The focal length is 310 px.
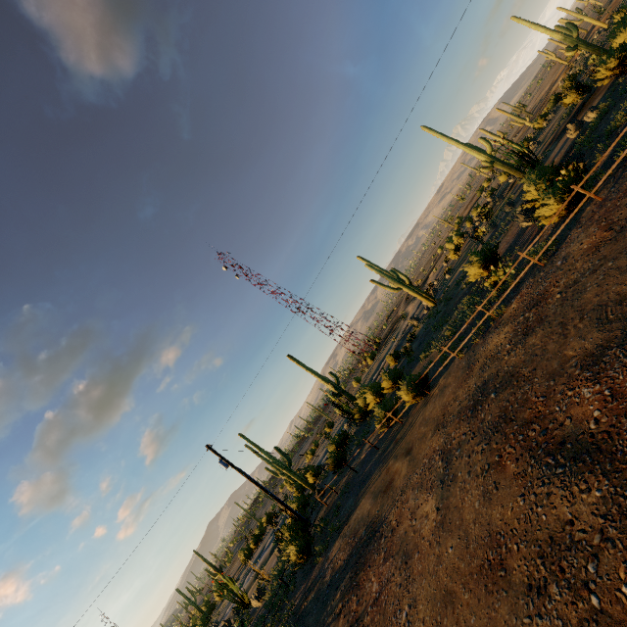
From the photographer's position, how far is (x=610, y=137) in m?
13.9

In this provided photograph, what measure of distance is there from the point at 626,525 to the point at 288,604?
57.9ft

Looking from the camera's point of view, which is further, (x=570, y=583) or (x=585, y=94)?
(x=585, y=94)

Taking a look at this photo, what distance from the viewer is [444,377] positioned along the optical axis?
14.9 metres

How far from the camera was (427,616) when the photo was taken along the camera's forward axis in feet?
20.0

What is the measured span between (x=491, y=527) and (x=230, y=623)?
108 ft

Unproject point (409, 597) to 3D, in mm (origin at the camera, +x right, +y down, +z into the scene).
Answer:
(2158, 6343, 7012)

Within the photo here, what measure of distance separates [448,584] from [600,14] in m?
127

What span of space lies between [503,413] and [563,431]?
2314 millimetres

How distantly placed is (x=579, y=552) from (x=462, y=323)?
1527 centimetres

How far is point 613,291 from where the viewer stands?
671cm

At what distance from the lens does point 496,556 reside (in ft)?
17.7

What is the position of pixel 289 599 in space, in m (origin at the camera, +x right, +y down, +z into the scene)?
(-1.24, 14.73, 16.17)

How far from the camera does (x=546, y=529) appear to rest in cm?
482

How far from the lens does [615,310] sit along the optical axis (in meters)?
6.28

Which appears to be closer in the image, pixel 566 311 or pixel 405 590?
pixel 405 590

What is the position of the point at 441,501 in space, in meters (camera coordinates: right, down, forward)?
(3.30, 4.84, 8.09)

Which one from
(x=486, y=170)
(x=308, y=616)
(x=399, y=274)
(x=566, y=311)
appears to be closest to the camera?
(x=566, y=311)

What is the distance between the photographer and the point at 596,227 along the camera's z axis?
9508 millimetres

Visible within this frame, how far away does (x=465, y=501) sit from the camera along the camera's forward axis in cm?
710

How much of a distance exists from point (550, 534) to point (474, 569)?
1.75 m

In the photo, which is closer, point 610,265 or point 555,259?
point 610,265

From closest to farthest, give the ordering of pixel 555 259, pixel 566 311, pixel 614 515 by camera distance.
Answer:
pixel 614 515 → pixel 566 311 → pixel 555 259
